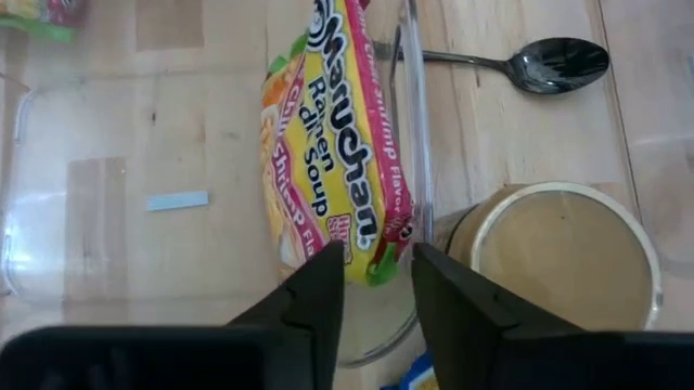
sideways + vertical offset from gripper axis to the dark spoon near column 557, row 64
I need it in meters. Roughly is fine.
0.12 m right, 0.06 m up

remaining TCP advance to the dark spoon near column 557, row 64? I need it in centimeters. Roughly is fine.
13 cm

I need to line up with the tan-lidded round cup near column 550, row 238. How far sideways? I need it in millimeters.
53 mm right

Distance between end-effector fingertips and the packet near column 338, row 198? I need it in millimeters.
30 mm

